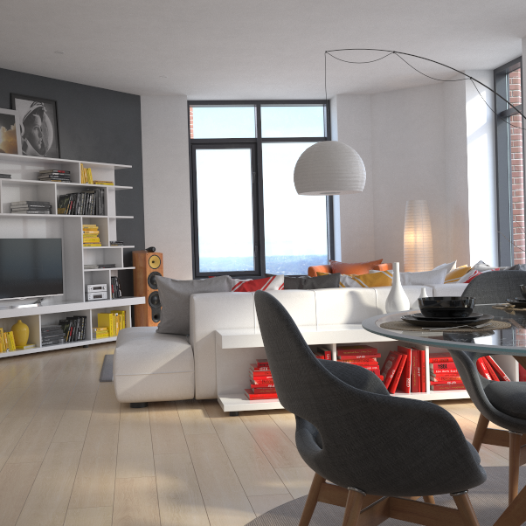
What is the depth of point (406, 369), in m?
4.928
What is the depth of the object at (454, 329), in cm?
220.8
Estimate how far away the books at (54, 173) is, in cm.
847.0
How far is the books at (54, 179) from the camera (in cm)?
846.6
